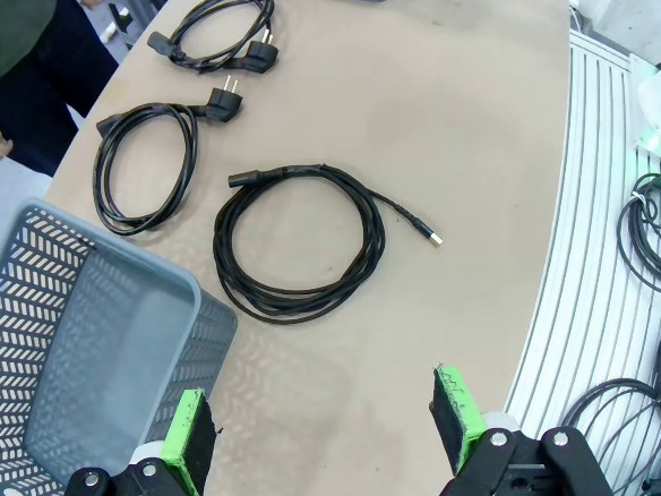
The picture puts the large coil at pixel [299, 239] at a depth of 41cm.
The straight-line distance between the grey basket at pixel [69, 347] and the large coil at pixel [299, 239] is 29cm.
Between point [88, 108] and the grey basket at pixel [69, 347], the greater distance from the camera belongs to point [88, 108].
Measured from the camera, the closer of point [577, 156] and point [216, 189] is point [216, 189].
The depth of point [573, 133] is 58cm.
